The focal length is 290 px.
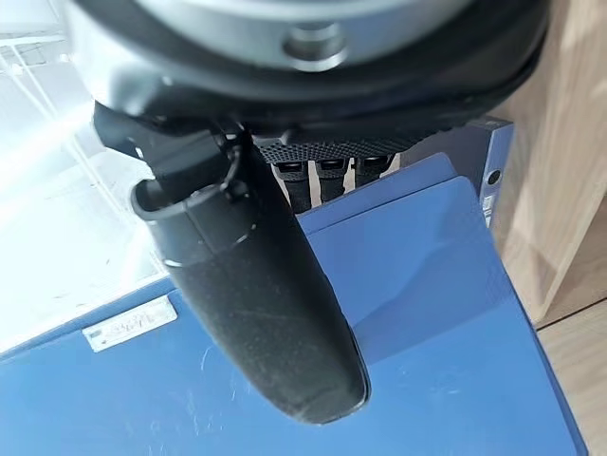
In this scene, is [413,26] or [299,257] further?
[299,257]

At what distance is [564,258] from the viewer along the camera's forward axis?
15.02 inches

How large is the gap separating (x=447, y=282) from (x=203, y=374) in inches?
4.18

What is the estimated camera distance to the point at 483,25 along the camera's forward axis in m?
0.042

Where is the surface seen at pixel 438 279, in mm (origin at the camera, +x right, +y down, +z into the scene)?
(56, 17, 117)

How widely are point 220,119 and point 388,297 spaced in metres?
0.096

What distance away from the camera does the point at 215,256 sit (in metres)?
0.058

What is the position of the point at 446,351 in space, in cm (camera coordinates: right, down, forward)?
(6.0, 4.7, 12.0)

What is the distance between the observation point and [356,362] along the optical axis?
0.259ft

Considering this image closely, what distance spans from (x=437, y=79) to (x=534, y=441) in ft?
0.554

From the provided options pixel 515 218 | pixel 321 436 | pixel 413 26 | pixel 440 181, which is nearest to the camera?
pixel 413 26

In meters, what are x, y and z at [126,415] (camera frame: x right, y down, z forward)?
(-0.087, 0.088, 0.143)

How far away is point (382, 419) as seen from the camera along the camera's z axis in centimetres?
13.7

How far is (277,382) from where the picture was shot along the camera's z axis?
0.241 feet

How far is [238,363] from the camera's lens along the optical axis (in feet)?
0.233

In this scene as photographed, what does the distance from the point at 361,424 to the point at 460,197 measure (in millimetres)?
112

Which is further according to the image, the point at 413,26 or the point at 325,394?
the point at 325,394

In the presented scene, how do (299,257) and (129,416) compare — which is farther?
(129,416)

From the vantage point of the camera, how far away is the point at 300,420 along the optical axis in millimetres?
81

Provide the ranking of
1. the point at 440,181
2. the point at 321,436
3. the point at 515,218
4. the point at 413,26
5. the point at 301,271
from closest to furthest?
the point at 413,26 < the point at 301,271 < the point at 440,181 < the point at 321,436 < the point at 515,218

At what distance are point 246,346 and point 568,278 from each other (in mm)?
510

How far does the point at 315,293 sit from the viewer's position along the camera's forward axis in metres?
0.068
